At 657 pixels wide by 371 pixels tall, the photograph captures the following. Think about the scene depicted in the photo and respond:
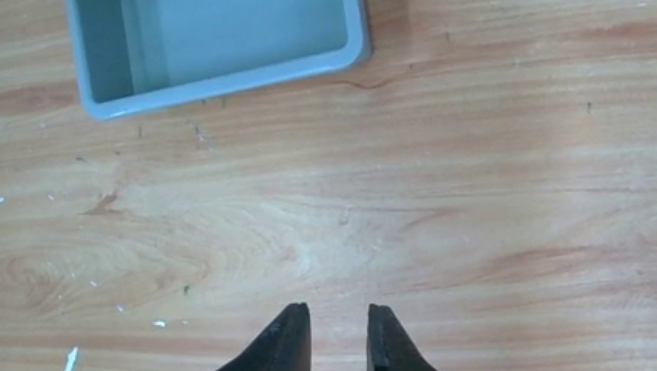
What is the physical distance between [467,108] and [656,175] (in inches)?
3.36

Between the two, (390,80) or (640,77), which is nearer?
(640,77)

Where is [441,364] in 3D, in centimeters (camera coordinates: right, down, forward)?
(5.3, 8.4, 30.3)

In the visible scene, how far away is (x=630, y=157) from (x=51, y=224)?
30.5 cm

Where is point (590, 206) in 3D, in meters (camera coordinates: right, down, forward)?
(0.113, 0.009, 0.280)

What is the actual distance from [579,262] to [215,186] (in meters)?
0.181

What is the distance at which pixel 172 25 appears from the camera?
34.9 centimetres

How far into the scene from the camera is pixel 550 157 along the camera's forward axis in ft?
0.936

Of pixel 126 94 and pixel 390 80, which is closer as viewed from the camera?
pixel 390 80

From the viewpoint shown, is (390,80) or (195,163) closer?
(390,80)

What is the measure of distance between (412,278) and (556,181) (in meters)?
0.079

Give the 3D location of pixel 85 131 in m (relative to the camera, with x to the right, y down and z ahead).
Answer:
(-0.132, -0.029, 0.370)

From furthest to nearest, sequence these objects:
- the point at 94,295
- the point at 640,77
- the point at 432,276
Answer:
the point at 94,295, the point at 432,276, the point at 640,77

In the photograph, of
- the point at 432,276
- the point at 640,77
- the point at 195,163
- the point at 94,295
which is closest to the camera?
the point at 640,77

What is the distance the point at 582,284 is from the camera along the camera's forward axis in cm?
28.1

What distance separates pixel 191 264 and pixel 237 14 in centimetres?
12.9

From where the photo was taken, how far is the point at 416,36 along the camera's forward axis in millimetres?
305

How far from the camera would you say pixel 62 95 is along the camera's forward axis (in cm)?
37.4

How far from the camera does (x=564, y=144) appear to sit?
0.283 meters

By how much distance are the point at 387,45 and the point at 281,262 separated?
117 mm

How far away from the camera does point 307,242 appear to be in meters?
0.325

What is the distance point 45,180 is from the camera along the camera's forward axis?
1.247ft

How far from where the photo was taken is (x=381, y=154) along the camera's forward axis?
0.312m
